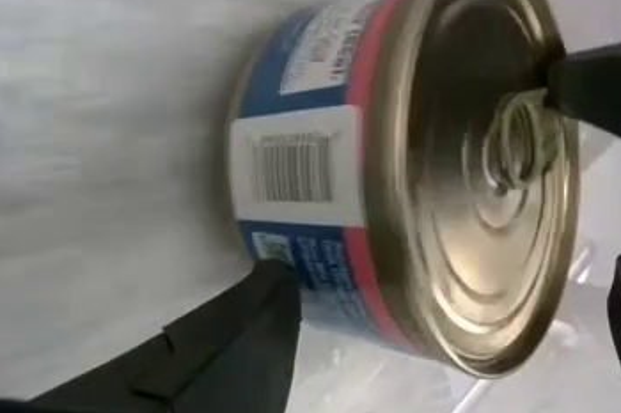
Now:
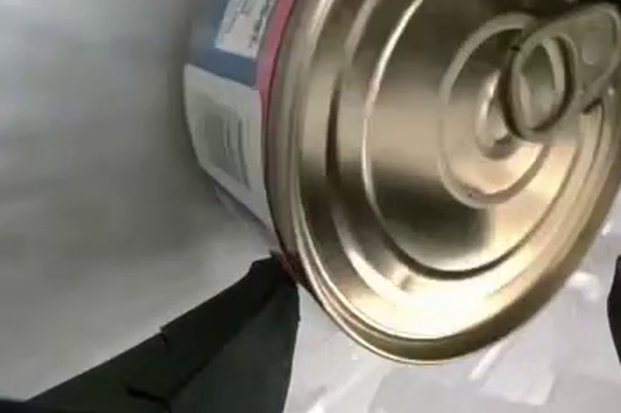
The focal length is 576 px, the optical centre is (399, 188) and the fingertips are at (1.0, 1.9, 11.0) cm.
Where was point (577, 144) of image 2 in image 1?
[542, 199]
